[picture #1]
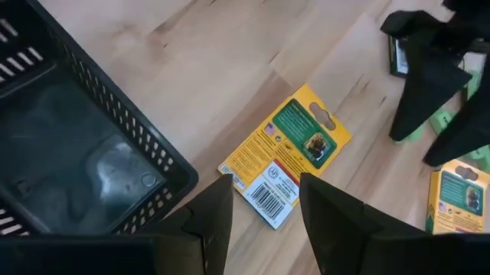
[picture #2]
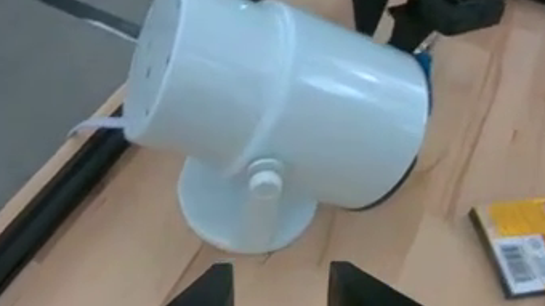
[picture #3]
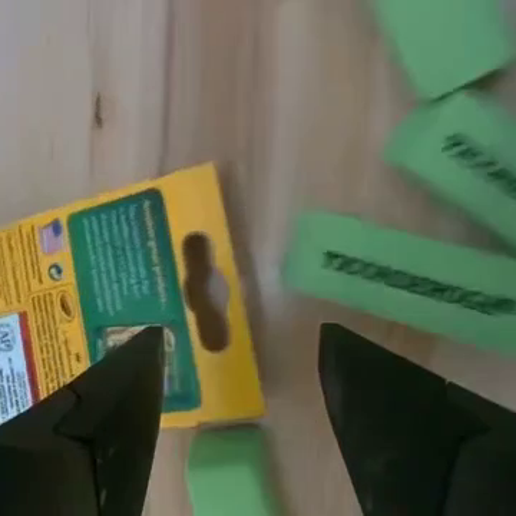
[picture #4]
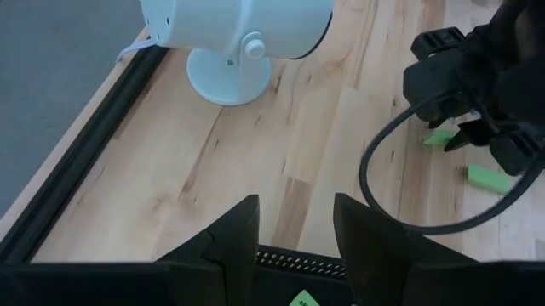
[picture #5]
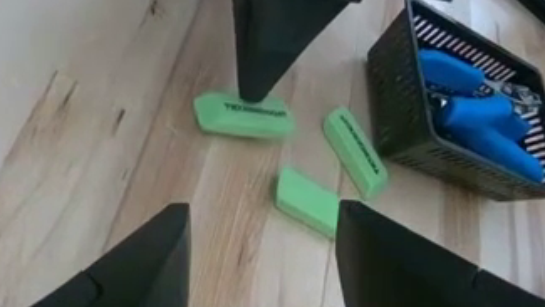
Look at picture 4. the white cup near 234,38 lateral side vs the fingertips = Left
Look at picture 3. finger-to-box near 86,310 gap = 5.6 cm
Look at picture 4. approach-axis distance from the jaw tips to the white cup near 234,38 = 14.4 cm
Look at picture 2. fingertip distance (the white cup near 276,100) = 16.2 cm
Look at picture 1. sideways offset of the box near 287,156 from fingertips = 2.6 cm to the right
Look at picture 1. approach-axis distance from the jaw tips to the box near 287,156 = 10.6 cm
